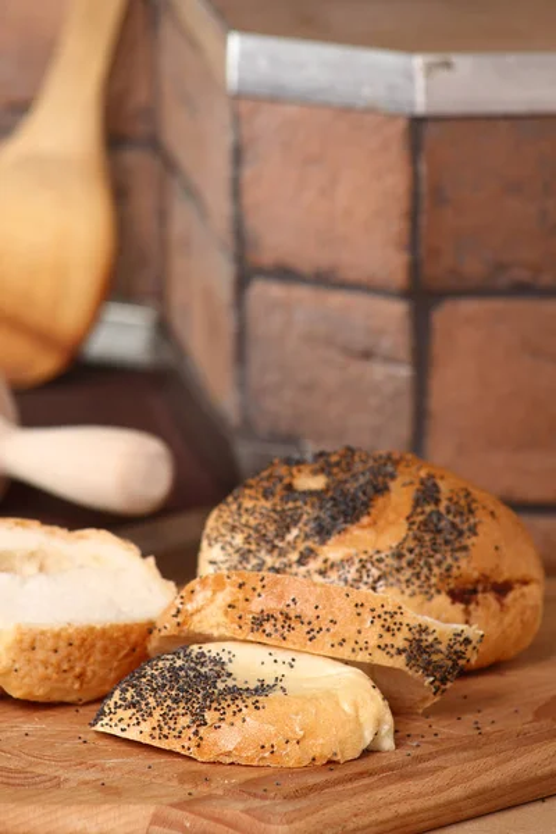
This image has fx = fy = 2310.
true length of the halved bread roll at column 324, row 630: 0.09 m.
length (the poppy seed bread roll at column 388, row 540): 0.10 m.
